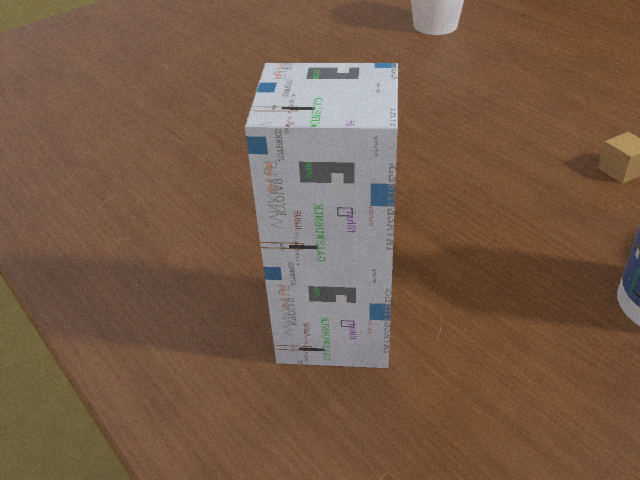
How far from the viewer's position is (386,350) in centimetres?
44.9

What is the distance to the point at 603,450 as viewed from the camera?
40.9cm

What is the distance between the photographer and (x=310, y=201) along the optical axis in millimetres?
372

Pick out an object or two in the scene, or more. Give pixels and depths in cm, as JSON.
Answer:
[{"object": "cube", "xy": [621, 157], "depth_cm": 59.5}]

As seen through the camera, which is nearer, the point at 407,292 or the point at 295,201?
the point at 295,201

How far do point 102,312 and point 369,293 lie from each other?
0.218 meters

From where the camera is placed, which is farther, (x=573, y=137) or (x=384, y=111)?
(x=573, y=137)

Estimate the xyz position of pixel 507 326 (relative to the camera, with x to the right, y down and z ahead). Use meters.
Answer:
(0.134, 0.062, 0.486)

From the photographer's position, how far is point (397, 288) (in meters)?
0.519

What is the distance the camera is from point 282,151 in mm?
352

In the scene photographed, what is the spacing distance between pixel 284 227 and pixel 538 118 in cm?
40.6

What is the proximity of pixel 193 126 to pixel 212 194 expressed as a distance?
12.3 cm

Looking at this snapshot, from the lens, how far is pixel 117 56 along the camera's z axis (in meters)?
0.839

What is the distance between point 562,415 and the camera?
0.429 metres

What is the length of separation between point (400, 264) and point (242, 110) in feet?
0.942

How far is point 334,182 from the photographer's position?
0.362 m

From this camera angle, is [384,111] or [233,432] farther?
[233,432]

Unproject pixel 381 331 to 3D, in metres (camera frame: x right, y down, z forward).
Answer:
(0.039, 0.059, 0.437)
